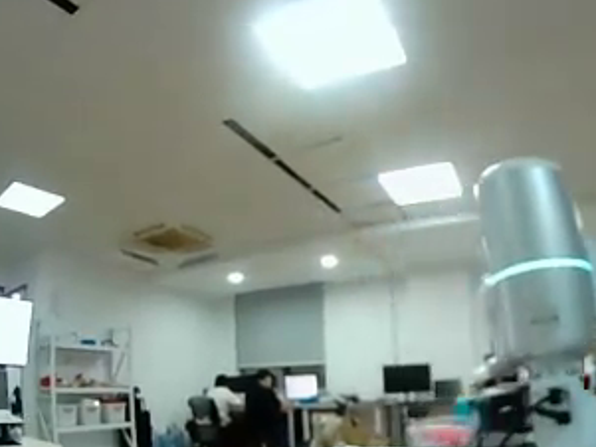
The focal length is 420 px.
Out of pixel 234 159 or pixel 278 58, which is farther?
pixel 234 159

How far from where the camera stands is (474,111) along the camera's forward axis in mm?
2483

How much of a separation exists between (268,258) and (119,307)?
6.692ft

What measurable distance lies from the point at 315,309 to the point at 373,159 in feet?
9.13

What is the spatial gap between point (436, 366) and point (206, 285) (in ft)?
10.64

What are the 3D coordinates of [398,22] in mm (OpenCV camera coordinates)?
(433, -1025, 1887)

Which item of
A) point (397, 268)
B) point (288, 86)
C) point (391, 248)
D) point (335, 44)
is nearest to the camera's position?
point (335, 44)

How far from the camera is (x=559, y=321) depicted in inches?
11.12

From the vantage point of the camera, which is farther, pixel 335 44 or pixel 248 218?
pixel 248 218

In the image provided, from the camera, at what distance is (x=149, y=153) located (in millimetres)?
2948

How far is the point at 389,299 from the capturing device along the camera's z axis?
197.79 inches

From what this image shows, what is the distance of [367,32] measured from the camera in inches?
73.02

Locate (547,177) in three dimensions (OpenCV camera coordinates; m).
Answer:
(0.224, -0.054, 0.338)

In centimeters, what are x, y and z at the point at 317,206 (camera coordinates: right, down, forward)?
(17.9, -15.6, 390.2)

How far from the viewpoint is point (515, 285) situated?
315 mm

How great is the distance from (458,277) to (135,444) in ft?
14.56

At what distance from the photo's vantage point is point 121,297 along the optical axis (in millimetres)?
5048

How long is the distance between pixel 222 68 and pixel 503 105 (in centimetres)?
169.7

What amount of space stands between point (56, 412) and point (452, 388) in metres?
4.48

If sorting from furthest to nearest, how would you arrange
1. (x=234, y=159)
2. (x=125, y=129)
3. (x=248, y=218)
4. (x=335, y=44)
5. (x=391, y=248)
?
(x=391, y=248)
(x=248, y=218)
(x=234, y=159)
(x=125, y=129)
(x=335, y=44)

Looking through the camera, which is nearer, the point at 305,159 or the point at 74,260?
the point at 305,159

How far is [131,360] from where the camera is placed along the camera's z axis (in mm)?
4833

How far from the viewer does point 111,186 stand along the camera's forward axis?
335.1cm
